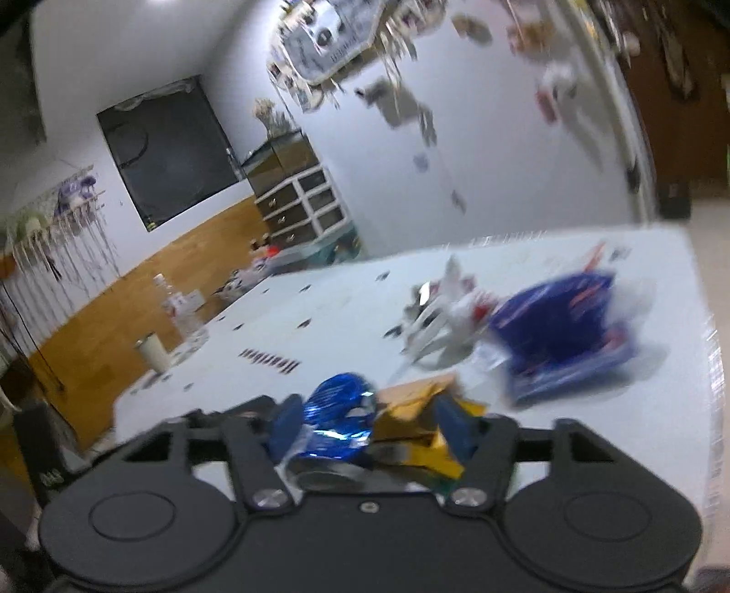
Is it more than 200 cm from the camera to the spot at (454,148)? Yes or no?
no
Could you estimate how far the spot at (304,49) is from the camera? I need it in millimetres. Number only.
1039
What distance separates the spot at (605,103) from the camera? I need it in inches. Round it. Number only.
24
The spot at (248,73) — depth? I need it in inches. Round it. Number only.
51
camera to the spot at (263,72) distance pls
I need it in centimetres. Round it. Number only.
124
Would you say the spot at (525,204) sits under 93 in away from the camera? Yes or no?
yes
